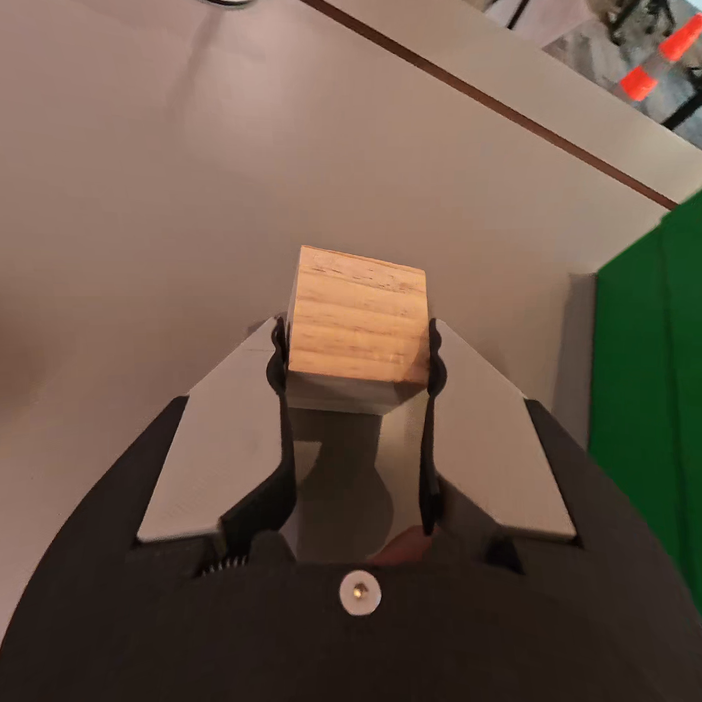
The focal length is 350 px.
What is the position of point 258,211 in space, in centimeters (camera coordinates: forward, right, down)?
(19.3, -5.0, -7.7)

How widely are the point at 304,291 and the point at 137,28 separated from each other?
228mm

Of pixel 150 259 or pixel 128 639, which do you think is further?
pixel 150 259

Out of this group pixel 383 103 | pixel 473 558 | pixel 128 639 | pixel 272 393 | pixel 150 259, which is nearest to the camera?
pixel 128 639

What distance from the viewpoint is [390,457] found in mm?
163

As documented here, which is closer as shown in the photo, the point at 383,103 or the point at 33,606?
the point at 33,606

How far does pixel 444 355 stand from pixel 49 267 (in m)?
0.164

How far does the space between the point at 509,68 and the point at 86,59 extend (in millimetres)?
374

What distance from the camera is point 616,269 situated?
0.248 m

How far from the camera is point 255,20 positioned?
256 mm

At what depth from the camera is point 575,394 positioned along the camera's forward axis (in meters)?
0.214

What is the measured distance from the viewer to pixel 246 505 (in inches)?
2.57

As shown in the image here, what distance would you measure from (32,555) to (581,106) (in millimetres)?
557

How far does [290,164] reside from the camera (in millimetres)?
214

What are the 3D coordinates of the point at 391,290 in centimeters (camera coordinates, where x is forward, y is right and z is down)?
(13.3, 1.6, -2.3)

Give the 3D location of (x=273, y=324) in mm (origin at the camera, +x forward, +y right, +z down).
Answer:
(123, -27, -9)

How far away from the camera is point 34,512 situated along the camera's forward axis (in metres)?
0.118

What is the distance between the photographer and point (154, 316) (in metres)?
0.154

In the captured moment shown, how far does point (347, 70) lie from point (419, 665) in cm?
34.0

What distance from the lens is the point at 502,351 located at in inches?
8.23

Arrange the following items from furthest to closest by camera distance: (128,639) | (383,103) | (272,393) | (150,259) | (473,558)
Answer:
(383,103)
(150,259)
(272,393)
(473,558)
(128,639)

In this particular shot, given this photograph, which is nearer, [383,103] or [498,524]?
[498,524]

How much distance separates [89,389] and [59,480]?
33mm
